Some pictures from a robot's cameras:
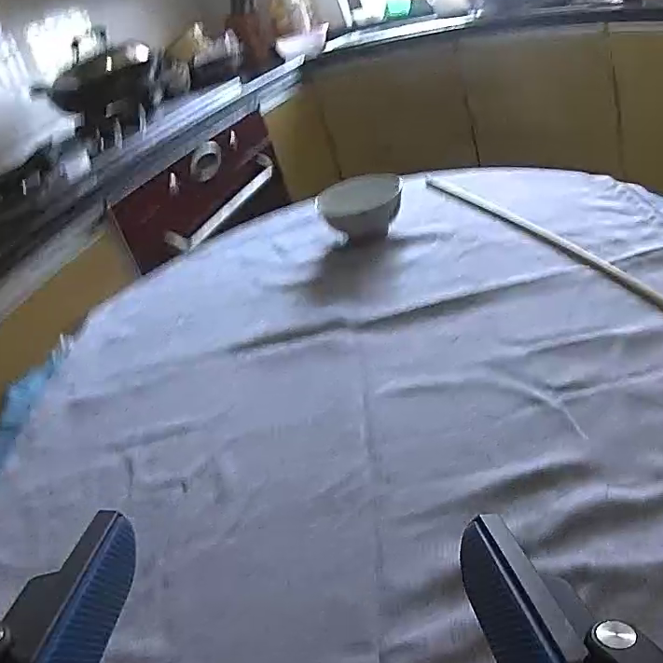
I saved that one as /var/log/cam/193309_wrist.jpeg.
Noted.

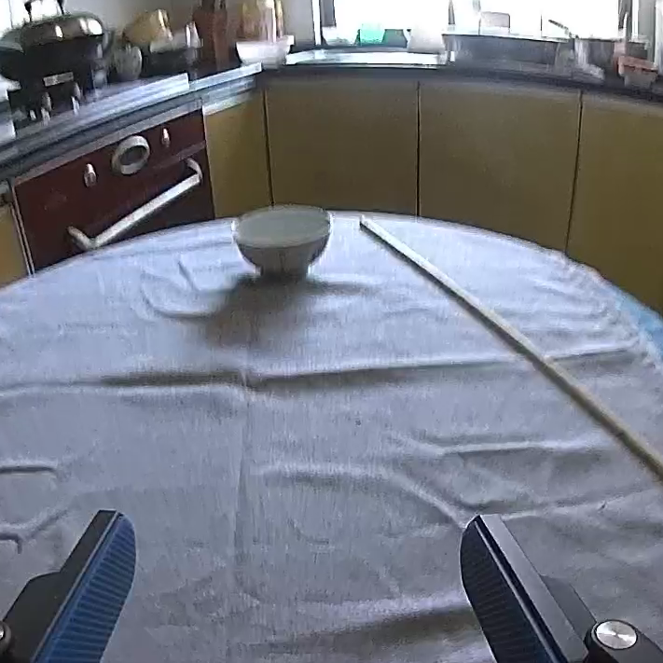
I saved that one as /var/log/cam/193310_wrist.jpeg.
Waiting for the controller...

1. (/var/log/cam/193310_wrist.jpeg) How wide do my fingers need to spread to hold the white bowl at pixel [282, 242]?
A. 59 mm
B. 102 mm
B.
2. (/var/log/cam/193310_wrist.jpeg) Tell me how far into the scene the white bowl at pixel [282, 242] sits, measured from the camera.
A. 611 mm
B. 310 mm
A.
